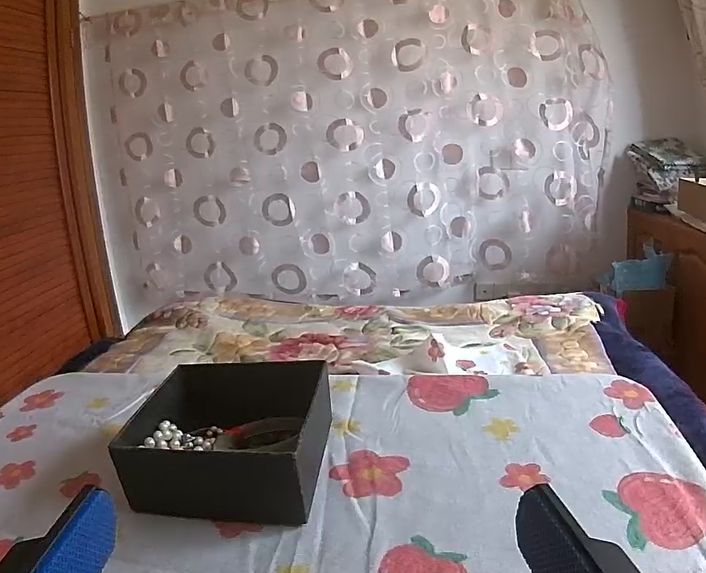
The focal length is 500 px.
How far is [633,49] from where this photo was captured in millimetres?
1811

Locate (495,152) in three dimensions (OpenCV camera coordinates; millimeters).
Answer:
(608, -581, 2013)

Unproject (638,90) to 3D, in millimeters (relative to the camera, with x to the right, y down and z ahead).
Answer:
(1301, -932, 1860)

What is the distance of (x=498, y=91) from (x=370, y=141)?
59.6 centimetres

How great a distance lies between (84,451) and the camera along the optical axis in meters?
0.367

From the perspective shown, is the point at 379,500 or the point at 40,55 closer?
the point at 379,500

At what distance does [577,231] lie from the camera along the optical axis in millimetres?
2041

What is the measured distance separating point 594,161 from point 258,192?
58.90 inches

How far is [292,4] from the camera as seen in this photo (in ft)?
6.278

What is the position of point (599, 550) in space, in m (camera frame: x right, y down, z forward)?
(0.046, 0.045, 0.072)

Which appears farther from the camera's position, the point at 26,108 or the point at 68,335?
the point at 68,335

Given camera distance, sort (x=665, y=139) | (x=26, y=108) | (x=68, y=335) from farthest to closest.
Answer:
1. (x=665, y=139)
2. (x=68, y=335)
3. (x=26, y=108)

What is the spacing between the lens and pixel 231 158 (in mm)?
2117

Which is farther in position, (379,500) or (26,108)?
(26,108)

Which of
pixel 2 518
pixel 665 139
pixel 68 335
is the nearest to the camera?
pixel 2 518

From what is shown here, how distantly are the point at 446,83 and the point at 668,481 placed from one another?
6.425ft

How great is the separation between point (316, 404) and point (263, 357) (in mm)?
897

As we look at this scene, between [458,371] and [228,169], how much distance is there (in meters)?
1.508

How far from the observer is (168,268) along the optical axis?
2.272 metres

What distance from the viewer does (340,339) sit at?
1308 mm

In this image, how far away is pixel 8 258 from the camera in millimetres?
991

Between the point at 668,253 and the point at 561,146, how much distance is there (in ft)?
2.106

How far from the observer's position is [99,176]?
2.165 meters
